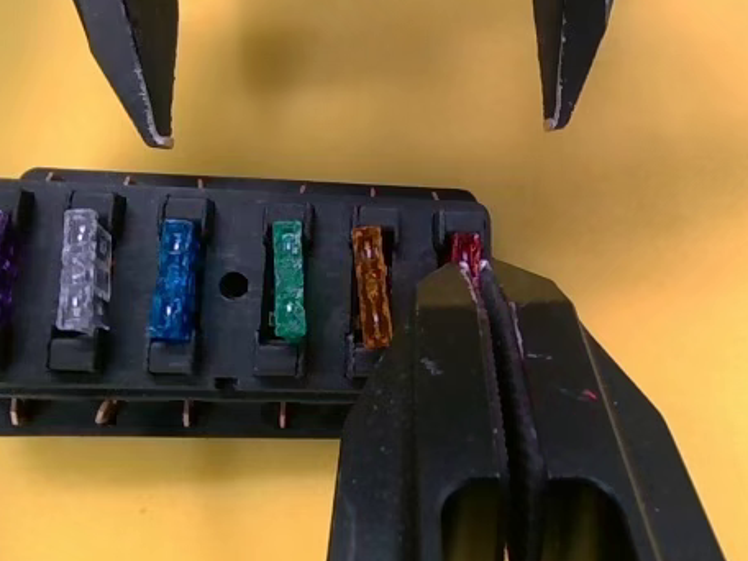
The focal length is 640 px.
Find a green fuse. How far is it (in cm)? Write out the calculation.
Position in the image: (289, 273)
Edges: (288, 221), (290, 340)
Apparent size = √((290 − 288)² + (340 − 221)²) = 119 px
Actual size ≈ 1.9 cm
Depth = focal length × actual size / apparent size = 640 × 1.9 / 119 = 10.2 cm
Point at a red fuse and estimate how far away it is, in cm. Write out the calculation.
Position in the image: (373, 273)
Edges: (366, 226), (378, 348)
Apparent size = √((378 − 366)² + (348 − 226)²) = 123 px
Actual size ≈ 2.0 cm
Depth = focal length × actual size / apparent size = 640 × 2.0 / 123 = 10.4 cm
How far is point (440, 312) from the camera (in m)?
0.081
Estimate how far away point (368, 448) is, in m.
0.062
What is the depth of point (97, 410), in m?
0.107
